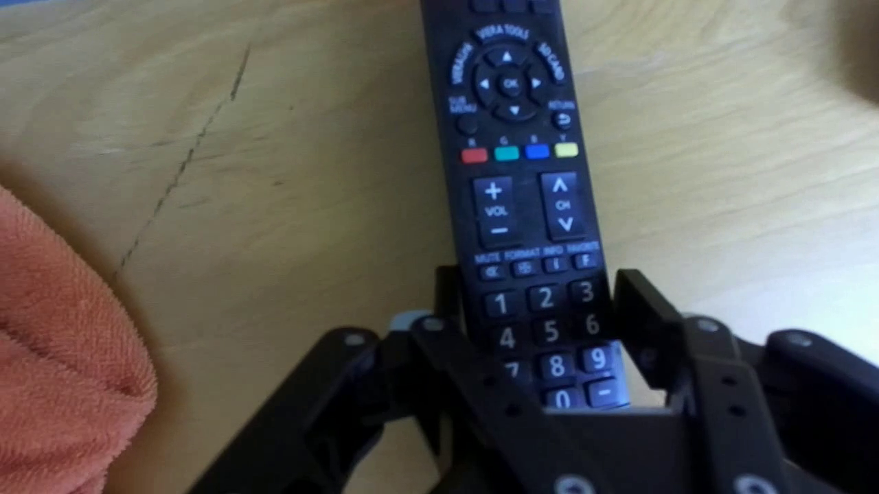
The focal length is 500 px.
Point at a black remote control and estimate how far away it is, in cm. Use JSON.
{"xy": [505, 100], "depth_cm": 15.9}
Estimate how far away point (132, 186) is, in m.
0.193
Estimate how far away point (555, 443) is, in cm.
7.7
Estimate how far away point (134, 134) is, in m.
0.195
